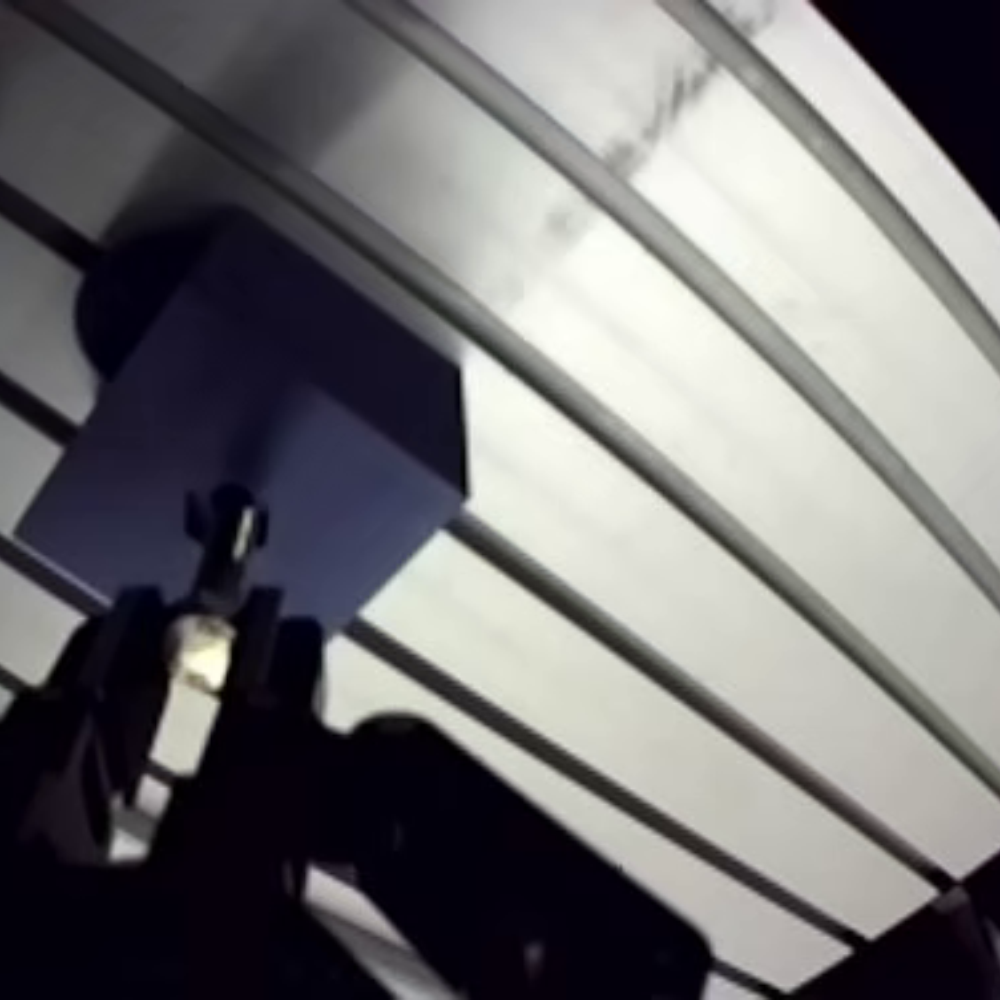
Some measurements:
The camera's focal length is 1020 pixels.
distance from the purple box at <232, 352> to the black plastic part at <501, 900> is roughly 129 millimeters
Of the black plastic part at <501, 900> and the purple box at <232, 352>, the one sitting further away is the purple box.
